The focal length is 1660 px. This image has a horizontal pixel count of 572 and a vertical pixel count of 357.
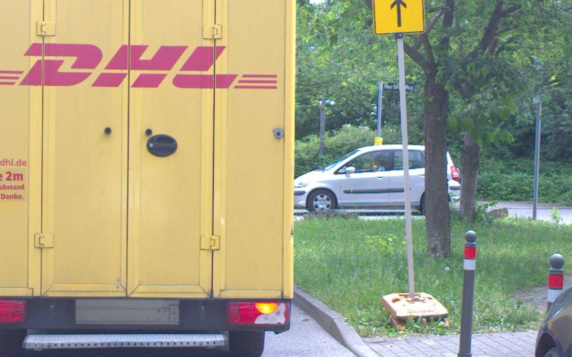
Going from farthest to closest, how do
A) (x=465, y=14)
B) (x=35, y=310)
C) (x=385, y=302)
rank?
(x=465, y=14), (x=385, y=302), (x=35, y=310)

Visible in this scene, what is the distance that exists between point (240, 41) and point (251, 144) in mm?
627

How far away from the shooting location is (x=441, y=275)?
16.3 meters

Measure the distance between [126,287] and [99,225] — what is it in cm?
42

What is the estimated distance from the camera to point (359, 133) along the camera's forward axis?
43.8m

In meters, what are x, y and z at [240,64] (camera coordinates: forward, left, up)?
(10.14, 0.28, 0.70)

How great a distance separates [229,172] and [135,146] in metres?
0.59

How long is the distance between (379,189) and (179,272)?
25666 mm

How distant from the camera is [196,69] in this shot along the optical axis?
10.1m

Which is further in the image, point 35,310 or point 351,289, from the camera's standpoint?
point 351,289

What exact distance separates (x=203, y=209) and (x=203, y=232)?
0.14 metres

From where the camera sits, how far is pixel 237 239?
33.3 ft

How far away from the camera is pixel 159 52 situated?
1010cm

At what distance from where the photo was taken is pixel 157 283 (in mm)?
10133

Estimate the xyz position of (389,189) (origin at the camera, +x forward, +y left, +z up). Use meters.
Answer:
(35.71, -2.23, -0.24)

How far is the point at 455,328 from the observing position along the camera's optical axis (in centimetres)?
1306

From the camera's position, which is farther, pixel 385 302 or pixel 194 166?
pixel 385 302

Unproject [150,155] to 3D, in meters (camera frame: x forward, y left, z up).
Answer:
(10.09, 0.83, 0.14)

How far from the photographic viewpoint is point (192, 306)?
33.4 ft

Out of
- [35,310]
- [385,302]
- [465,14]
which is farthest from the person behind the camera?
[465,14]

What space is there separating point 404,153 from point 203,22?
2647 centimetres

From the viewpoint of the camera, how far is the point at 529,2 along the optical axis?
18928 millimetres

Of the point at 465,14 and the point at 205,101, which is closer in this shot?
the point at 205,101
